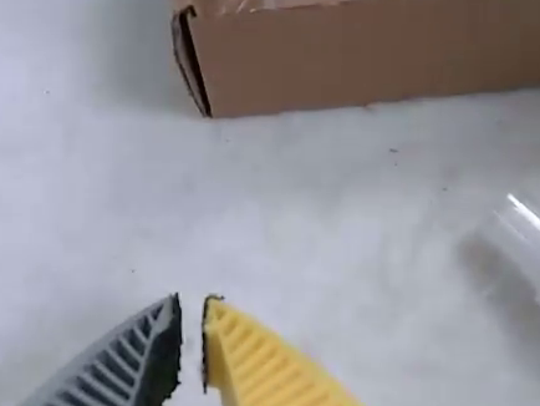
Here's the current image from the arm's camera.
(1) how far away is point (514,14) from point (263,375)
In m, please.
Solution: 0.114 metres
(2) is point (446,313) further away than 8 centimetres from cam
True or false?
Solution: true
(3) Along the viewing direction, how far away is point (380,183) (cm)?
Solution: 17.6 centimetres
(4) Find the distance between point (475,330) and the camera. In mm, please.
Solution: 159 millimetres
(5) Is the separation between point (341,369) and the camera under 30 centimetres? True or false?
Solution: true
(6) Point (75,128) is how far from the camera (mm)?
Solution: 188 millimetres
